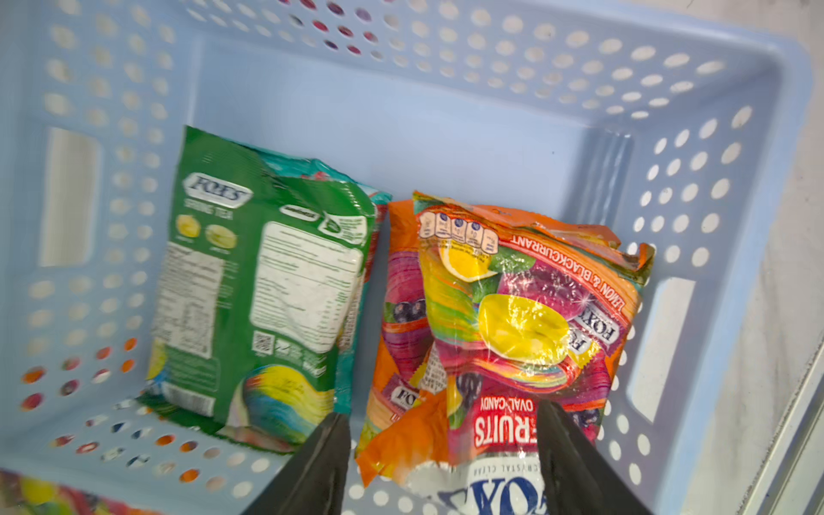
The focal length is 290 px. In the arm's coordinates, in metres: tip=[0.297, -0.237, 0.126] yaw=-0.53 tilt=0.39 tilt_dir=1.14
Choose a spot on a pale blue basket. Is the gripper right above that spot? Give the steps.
Pale blue basket: pixel (446, 53)
Going straight down, the gripper lands at: (428, 363)
Error right in the image: about 0.011 m
Error up in the image: about 0.148 m
Image right, in the arm's axes = (cos(yaw), sin(yaw)) = (cos(-0.53), sin(-0.53)) = (0.863, -0.506)
Image up, in the arm's axes = (-sin(yaw), cos(yaw)) = (0.506, 0.863)
Move = error right * image right + error up * image up = 0.011 * (0.863, -0.506) + 0.148 * (0.506, 0.863) = (0.084, 0.122) m
New position = tip + move = (0.297, -0.237) + (0.084, 0.122) = (0.381, -0.115) m
Distance to move = sqrt(0.084^2 + 0.122^2) = 0.148 m
Lined up (within 0.02 m)? 0.148 >= 0.02, so no
